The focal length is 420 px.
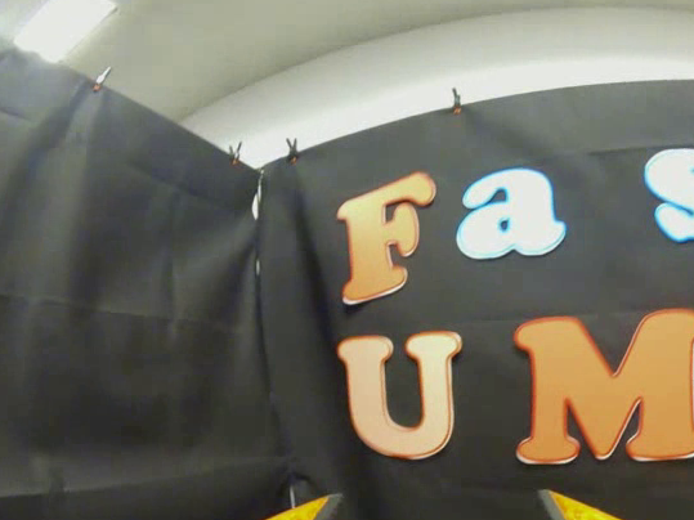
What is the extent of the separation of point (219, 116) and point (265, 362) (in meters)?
1.79

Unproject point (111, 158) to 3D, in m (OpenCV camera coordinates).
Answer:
(-0.616, -0.314, 0.909)

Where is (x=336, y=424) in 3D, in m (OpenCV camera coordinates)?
(-0.041, 0.477, 0.989)

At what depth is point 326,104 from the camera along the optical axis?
5.474 ft

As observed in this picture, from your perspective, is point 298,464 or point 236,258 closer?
point 298,464

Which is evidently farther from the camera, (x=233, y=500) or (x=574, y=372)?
(x=233, y=500)

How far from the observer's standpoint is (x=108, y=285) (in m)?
0.81

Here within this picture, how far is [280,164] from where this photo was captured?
140.9 centimetres

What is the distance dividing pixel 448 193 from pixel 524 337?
448mm

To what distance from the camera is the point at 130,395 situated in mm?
737

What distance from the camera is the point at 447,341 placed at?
82.4 centimetres

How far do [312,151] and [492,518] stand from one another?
1320 millimetres

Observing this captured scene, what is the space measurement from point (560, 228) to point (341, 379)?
68.1 cm

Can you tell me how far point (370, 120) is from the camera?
1.43 metres

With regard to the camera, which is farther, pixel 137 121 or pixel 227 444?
pixel 137 121

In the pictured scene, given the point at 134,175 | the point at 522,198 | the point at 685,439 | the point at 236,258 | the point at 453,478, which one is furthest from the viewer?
the point at 236,258

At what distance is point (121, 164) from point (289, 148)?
2.223 feet

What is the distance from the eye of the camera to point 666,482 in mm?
453

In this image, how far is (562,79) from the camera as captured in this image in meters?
1.08

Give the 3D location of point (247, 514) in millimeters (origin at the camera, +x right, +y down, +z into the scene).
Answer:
(-283, 669, 801)

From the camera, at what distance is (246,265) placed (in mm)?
1227

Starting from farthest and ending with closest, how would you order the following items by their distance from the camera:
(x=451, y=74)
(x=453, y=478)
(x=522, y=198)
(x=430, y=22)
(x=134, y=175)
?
(x=430, y=22)
(x=451, y=74)
(x=134, y=175)
(x=522, y=198)
(x=453, y=478)

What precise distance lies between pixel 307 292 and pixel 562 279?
691 millimetres
